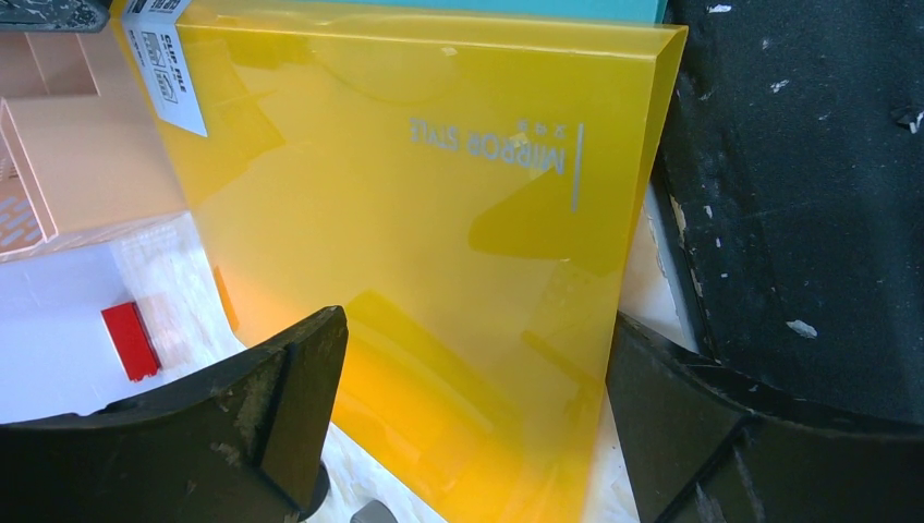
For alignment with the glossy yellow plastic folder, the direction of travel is left.
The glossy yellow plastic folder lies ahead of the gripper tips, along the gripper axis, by 3.8 cm.
